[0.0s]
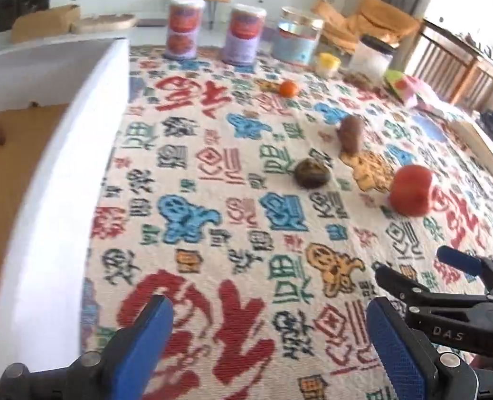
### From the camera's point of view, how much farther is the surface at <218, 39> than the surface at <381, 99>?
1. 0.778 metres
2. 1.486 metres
2

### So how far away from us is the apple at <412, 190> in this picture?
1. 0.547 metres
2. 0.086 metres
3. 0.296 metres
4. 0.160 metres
3

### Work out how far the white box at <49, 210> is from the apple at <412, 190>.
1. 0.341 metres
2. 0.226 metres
1

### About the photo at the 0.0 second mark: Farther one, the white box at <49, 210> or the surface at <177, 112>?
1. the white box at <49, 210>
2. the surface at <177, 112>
2

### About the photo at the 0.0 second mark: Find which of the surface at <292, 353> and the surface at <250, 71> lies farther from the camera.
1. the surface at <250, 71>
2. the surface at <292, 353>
1

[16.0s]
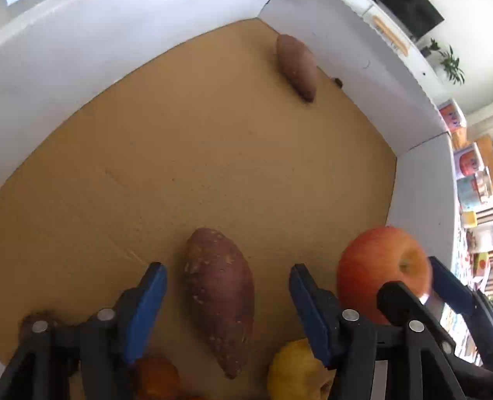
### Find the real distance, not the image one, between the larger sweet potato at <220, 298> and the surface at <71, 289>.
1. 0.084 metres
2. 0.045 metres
1

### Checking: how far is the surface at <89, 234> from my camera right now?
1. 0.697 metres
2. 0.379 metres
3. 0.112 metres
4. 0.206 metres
3

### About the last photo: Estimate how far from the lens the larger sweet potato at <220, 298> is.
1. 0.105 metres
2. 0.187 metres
1

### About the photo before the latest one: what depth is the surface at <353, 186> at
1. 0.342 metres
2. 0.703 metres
1

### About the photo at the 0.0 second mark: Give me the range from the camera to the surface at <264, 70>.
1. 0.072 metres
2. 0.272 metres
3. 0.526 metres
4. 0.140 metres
3

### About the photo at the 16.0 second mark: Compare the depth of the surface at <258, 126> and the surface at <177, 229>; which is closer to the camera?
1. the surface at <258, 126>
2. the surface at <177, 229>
2

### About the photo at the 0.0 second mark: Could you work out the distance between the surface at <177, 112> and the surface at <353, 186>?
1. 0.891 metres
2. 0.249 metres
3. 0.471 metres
2

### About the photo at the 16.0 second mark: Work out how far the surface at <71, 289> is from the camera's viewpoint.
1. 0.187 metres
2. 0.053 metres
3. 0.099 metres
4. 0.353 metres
3

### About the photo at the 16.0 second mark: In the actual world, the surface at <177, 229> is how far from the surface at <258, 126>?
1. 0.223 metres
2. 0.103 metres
2

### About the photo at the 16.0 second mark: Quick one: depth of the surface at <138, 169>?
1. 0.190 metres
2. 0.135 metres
2

